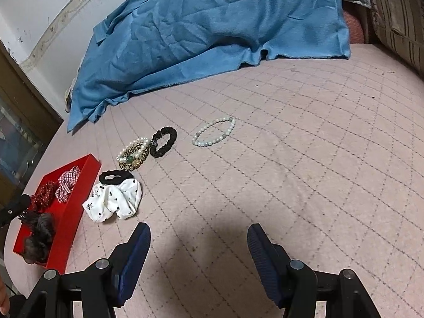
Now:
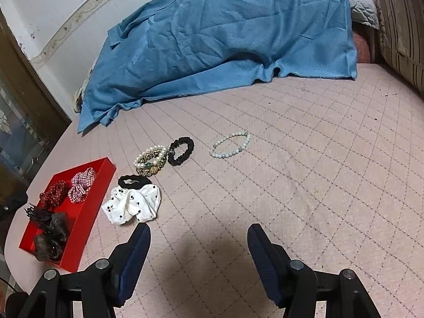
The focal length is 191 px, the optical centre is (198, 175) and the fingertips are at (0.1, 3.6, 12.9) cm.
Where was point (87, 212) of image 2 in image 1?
[72, 212]
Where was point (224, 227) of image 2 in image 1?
[206, 222]
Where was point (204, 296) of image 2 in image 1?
[183, 299]
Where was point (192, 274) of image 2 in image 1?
[172, 274]
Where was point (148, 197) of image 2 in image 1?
[127, 192]
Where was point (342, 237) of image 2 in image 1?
[341, 230]
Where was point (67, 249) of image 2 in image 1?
[52, 250]
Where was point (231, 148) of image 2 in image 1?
[215, 135]
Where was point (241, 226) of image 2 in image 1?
[224, 220]
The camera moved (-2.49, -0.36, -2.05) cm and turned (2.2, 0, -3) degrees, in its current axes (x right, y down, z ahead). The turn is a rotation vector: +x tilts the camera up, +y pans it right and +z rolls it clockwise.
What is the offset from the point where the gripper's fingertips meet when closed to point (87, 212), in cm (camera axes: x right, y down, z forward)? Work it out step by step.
In image 1: (72, 212)
Lens distortion: too large to triangulate
Depth ~ 28.6 cm
Right of the camera ~ -19.2 cm
Down from the camera ~ 6.4 cm
From the fingertips = (right, down, depth) - fingertips = (-19.2, 6.4, 28.6) - (0.1, 3.6, 12.9) = (-19.3, 2.8, 15.7) cm
Would the fingertips close on that exact spot? no
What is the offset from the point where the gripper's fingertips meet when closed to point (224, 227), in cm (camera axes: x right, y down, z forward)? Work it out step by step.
In image 1: (206, 222)
Lens distortion: small
Without the rotation = (206, 222) rotated by (-2.2, 0, 3) degrees = (203, 230)
Parallax in x = 203 - 224 = -21 px
Pixels from centre = 203 - 198 = 5 px
Depth = (focal length * move right - pixels from centre * move ahead) / parallax = (191 * (-2.49) - 5 * (-2.05)) / (-21) = (-475.59 - (-10.25)) / (-21) = -465.34 / (-21) = 22.2 cm
Right of the camera ~ 3.2 cm
Down from the camera ~ 6.2 cm
From the fingertips = (right, down, depth) - fingertips = (3.2, 6.2, 22.2) - (0.1, 3.6, 12.9) = (3.1, 2.6, 9.3) cm
Would the fingertips close on that exact spot? no
